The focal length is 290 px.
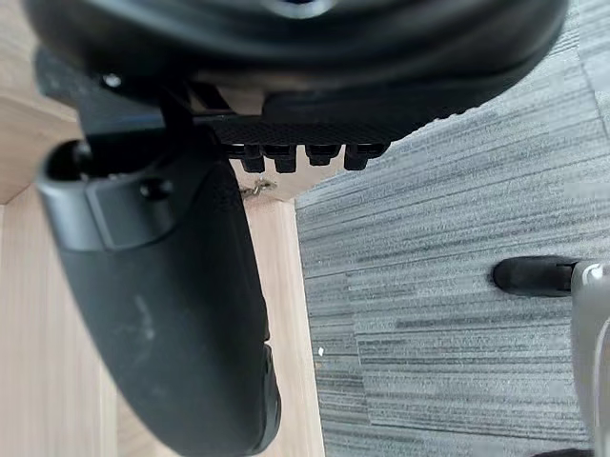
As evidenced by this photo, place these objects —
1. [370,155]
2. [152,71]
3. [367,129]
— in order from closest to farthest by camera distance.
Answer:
1. [152,71]
2. [367,129]
3. [370,155]

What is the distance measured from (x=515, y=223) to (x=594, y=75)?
278mm

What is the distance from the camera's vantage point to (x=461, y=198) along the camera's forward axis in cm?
56.3

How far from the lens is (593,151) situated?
46.8 centimetres

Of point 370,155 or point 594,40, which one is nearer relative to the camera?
point 370,155

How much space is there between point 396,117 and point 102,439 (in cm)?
40.7

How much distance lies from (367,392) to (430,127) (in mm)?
581

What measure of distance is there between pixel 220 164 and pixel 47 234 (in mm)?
431

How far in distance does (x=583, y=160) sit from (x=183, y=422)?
0.653 meters

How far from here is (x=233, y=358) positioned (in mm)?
68

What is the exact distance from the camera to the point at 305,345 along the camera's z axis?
0.683 metres

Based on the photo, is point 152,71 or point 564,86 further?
point 564,86

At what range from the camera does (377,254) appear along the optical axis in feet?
2.096

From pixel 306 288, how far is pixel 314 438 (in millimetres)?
326

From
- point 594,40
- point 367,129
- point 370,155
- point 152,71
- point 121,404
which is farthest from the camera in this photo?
point 594,40

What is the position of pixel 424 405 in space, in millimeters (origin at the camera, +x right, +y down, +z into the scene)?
(223, 337, 562)

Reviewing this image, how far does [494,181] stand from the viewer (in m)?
0.537

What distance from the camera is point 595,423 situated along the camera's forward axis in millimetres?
200

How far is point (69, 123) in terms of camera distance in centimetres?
33.9

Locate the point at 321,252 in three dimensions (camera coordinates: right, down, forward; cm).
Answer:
(2.8, 5.1, 71.1)

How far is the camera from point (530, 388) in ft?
1.581

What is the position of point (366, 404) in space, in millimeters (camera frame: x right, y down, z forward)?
(121, 369, 619)
